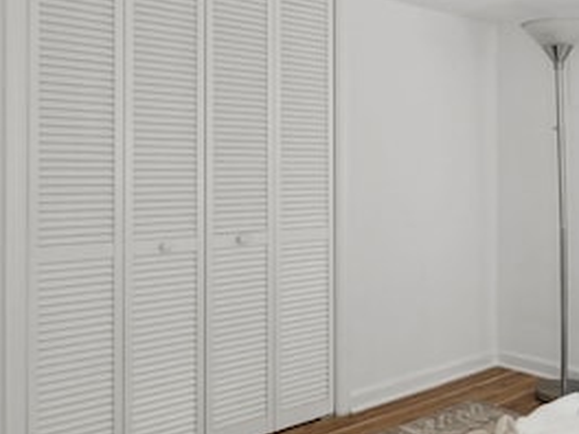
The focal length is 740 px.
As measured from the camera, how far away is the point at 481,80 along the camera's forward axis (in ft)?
15.2

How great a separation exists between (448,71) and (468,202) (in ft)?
2.69

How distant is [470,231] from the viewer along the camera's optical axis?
4.61m

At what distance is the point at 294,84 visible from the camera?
12.4 feet

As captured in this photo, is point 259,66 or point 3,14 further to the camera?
point 259,66

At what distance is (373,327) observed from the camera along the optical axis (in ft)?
13.5

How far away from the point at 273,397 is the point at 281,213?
3.00 ft

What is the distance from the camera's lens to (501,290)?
474cm

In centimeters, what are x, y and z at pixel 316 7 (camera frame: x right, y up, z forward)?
(16, 105, 387)

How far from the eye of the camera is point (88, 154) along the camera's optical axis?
3219mm

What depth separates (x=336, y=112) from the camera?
3.93 meters

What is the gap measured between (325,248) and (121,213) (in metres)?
1.09

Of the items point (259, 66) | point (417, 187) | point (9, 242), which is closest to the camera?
point (9, 242)

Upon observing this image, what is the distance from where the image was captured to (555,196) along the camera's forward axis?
14.1ft

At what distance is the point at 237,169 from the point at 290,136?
35cm

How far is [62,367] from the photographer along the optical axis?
3148 millimetres

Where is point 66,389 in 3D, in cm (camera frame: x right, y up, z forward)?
(-86, -70, 315)

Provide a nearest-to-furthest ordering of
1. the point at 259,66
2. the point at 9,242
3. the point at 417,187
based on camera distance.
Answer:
the point at 9,242
the point at 259,66
the point at 417,187

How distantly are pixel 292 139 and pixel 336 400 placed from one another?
139 centimetres

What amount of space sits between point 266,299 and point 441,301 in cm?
130

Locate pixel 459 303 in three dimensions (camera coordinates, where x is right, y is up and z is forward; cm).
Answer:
(108, -55, 455)

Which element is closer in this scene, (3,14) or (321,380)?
(3,14)

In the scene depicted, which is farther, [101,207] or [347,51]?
[347,51]
